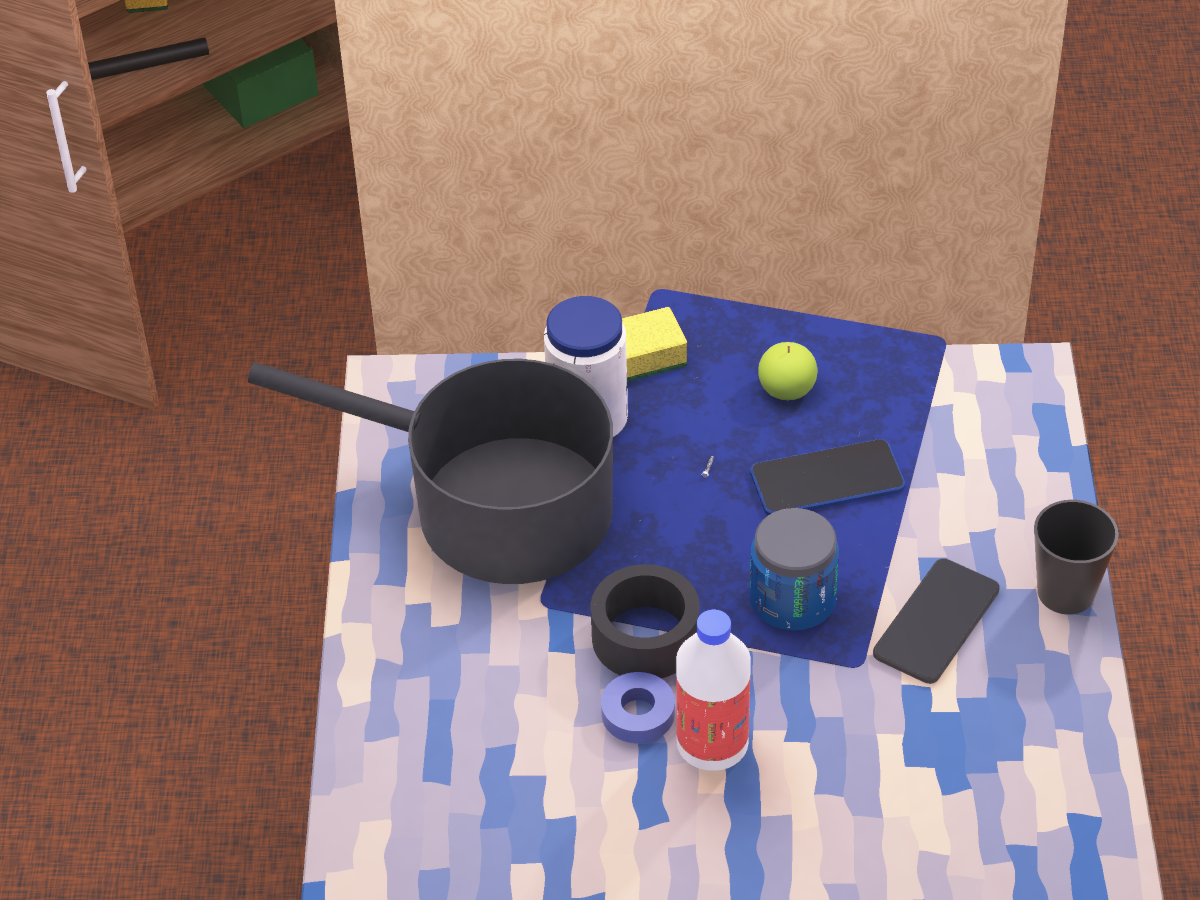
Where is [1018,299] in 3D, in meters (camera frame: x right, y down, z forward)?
(0.500, -0.180, 3.246)

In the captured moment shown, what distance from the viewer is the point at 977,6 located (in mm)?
2920

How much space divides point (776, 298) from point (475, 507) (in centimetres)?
77.6

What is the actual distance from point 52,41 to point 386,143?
0.47 m

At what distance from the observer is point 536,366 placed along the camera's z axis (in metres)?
2.71

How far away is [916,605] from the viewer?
2.62m

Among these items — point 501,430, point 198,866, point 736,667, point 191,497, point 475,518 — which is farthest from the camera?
point 191,497

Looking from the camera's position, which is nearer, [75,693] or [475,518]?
[475,518]

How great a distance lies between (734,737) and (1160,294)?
1550 mm

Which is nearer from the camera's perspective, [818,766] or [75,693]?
[818,766]

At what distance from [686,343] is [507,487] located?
0.25 metres

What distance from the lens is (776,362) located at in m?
2.79

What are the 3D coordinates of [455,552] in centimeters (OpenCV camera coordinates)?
(-14.1, 10.0, 265.3)

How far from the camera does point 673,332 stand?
283.8 cm

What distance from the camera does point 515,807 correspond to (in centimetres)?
248.6

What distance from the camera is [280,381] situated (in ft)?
8.74

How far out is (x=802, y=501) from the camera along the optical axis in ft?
8.91
